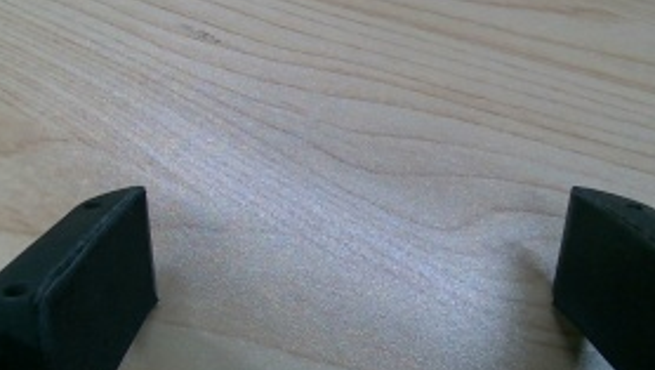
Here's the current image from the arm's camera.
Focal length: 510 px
<question>Work out how far the point at 74,154 is from the camera's viewpoint. In cm, please. Digits only.</question>
<answer>11.4</answer>
<question>Is it the case that the point at 392,225 lies farther from the camera than the point at 618,361? (yes/no)</question>
<answer>Yes</answer>
<question>Which has the larger distance to the camera, the point at 528,361 or the point at 347,95?</question>
<answer>point at 347,95</answer>
<question>How much distance separates the camera from the point at 133,154 in cm? Digits only.</question>
<answer>11.5</answer>
<question>does the point at 387,170 sit further than 30 cm away from the lens
(yes/no)</question>
<answer>No</answer>
<question>The point at 74,154 is how far from the point at 392,225 in cm? Digits only.</question>
<answer>7.3</answer>
<question>What's the length of the vector from the point at 133,154 to the point at 618,361 in cm? Digits only.</question>
<answer>10.0</answer>
